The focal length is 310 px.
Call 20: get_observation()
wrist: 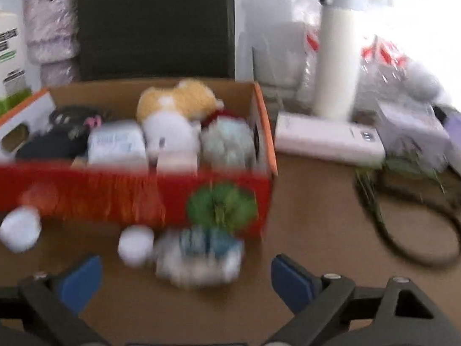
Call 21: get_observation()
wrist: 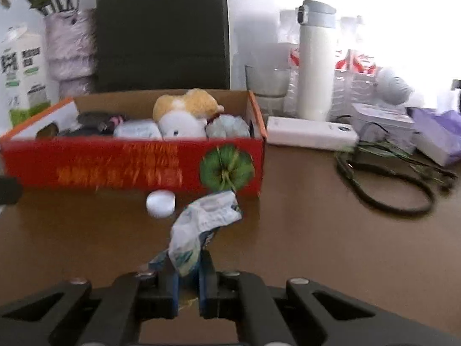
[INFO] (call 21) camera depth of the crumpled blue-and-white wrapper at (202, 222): 4.4 inches
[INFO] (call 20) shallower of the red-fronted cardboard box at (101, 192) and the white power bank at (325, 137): the red-fronted cardboard box
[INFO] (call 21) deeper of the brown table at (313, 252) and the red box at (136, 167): the red box
